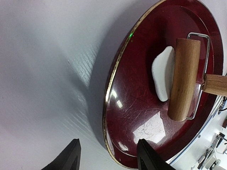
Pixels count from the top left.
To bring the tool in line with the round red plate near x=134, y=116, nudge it right.
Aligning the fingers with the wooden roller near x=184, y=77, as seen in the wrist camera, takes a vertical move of 4.1 centimeters up.
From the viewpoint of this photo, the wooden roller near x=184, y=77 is 11.9 centimeters away.
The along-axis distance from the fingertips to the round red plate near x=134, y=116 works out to 5.6 centimeters.
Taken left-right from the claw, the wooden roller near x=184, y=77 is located 8.3 centimeters to the right.
